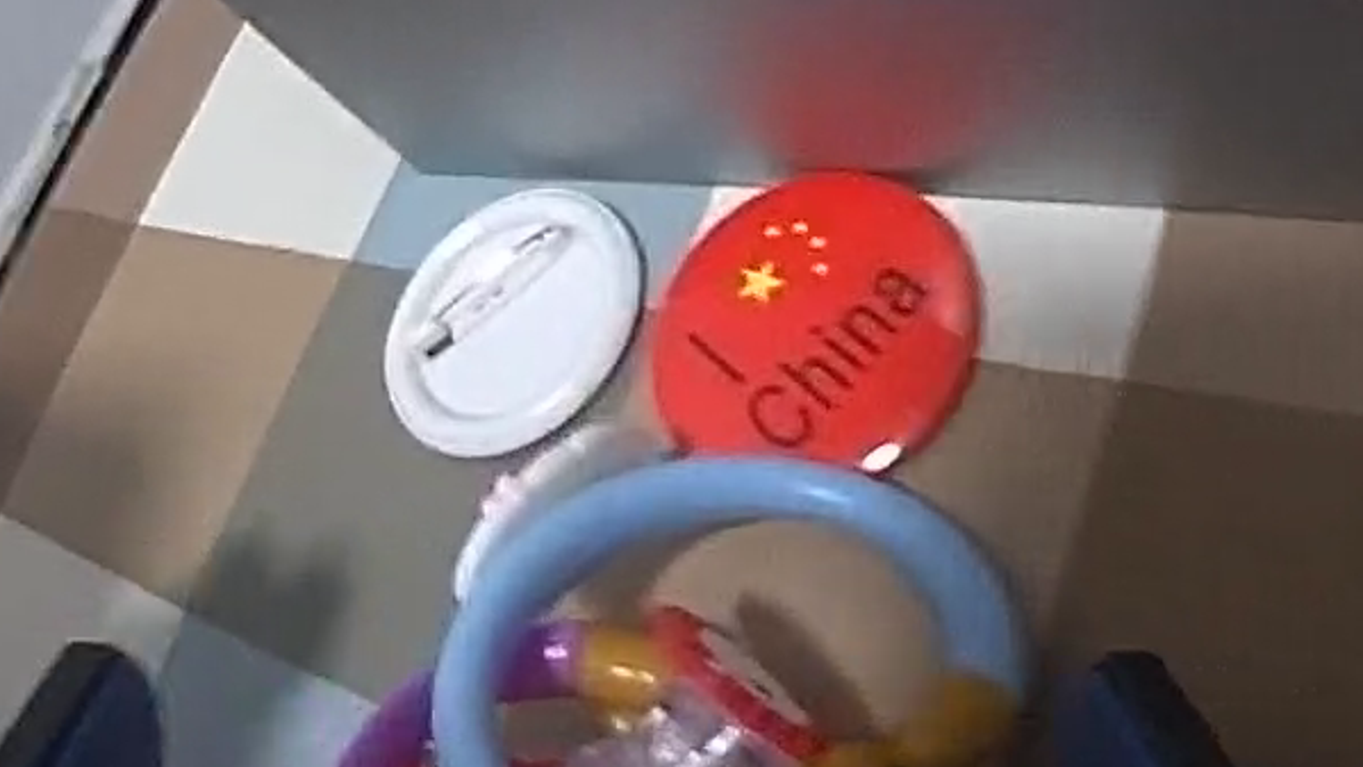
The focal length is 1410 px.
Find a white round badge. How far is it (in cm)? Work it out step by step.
Position in the image: (513, 319)
Endpoints: (424, 448), (599, 201)
Size in the image = √((599 − 424)² + (448 − 201)²) = 303 px
Actual size ≈ 4.3 cm
Depth = focal length × actual size / size in the image = 1410 × 4.3 / 303 = 20.0 cm
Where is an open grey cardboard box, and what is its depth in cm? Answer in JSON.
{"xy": [943, 17], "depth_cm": 13.9}
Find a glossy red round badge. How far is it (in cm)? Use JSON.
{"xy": [815, 328], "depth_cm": 16.6}
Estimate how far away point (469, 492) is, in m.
0.189
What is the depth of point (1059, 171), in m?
0.157
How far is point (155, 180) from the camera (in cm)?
26.8
